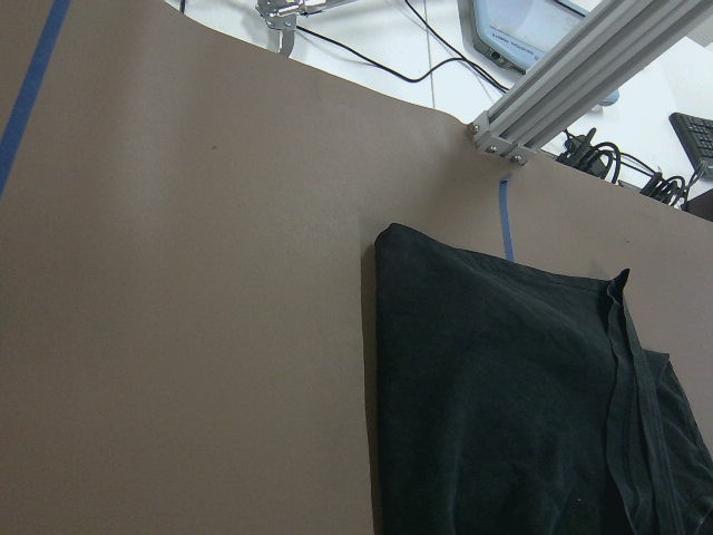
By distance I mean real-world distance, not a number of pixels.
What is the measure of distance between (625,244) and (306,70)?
398 mm

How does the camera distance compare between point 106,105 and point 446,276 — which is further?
point 446,276

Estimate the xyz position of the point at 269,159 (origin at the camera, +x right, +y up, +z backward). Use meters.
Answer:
(-0.068, 0.085, -0.401)

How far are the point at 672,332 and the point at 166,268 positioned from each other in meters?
0.522

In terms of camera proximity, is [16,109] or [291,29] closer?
[16,109]

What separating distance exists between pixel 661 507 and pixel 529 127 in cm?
34.9

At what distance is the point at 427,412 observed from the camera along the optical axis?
0.370m

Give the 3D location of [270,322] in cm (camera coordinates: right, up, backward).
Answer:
(-5.8, -3.5, -34.8)

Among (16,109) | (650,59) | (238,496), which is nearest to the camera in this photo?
(238,496)

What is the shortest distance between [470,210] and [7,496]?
400 millimetres

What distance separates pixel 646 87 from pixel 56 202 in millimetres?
1092

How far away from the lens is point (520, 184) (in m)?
0.535

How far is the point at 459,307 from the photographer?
16.66 inches

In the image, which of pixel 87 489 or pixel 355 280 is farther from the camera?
pixel 355 280

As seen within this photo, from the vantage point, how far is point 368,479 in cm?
33.7

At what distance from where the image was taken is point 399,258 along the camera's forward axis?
0.413 m

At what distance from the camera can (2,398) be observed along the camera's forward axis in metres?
0.264

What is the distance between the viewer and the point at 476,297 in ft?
1.421

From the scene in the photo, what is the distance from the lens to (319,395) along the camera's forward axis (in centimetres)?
34.4

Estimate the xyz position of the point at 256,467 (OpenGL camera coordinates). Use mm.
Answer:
(-60, -117, -308)

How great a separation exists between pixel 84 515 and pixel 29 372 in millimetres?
79

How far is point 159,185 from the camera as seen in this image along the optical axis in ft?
1.148

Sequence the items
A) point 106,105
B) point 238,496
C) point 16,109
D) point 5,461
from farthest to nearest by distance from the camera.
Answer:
point 106,105
point 16,109
point 238,496
point 5,461
